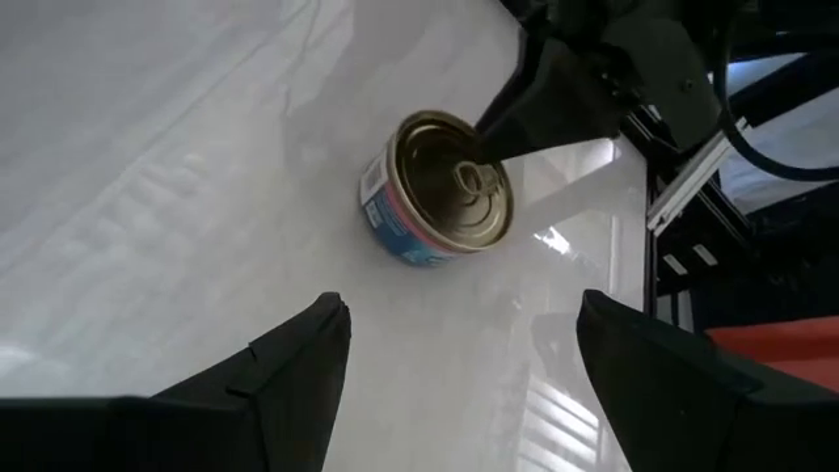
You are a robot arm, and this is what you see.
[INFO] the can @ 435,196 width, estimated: 7.7 cm
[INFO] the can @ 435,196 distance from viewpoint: 22.0 cm
